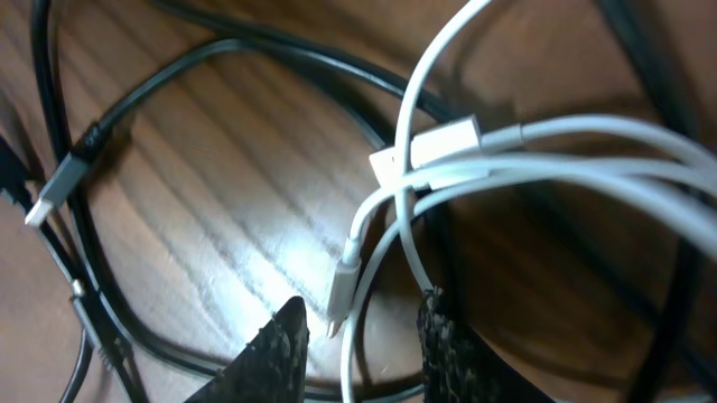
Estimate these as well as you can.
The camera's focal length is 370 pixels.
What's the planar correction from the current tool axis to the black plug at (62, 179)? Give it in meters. You'd move 0.106 meters to the left and 0.024 meters up.
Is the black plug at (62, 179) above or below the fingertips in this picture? In the picture, the black plug at (62, 179) is above the fingertips.
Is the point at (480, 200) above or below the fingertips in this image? The point at (480, 200) appears above the fingertips in the image.
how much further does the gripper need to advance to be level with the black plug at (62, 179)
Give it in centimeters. About 4.9 centimeters, forward only.
